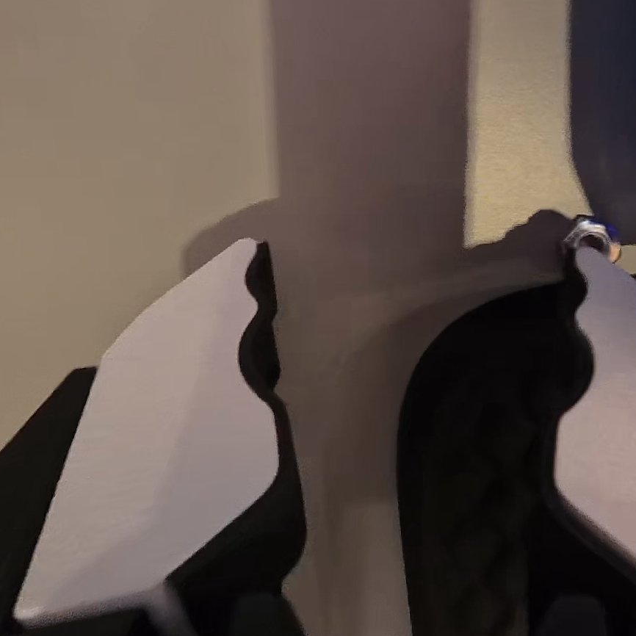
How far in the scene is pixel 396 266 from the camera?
0.155 m

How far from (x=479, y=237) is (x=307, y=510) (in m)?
0.098

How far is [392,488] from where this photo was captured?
0.584 feet

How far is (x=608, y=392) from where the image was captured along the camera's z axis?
3.15 inches

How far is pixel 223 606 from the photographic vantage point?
7.1cm

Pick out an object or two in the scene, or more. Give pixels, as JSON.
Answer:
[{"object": "small silver nut", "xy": [587, 236]}]

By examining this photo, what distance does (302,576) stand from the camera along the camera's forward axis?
194mm

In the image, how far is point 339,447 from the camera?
0.177m

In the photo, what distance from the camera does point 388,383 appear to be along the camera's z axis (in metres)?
0.167

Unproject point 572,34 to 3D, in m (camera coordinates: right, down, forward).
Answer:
(0.061, -0.067, 0.128)

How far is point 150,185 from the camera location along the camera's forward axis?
161mm

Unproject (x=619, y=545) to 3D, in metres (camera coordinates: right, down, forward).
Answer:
(0.034, 0.025, 0.061)
